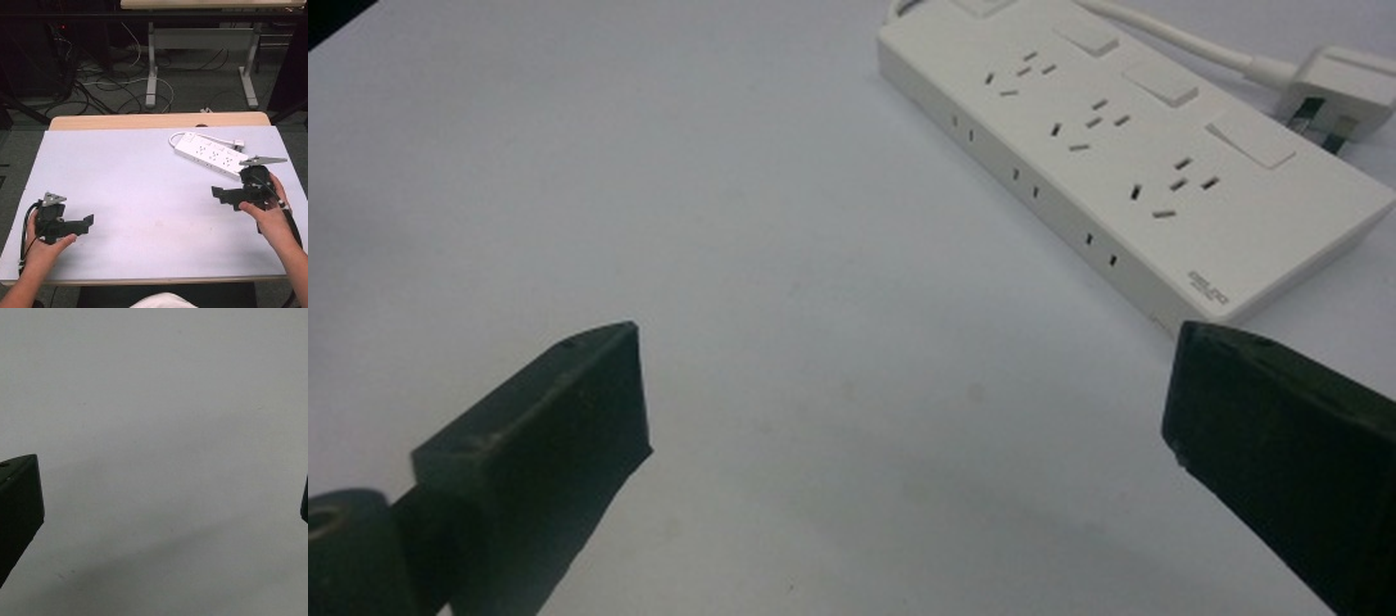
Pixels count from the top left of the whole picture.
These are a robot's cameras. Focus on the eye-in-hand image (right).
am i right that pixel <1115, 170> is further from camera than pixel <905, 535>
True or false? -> true
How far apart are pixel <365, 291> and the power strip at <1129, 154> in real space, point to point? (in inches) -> 15.1 inches
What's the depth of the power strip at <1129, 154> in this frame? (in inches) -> 8.6 inches
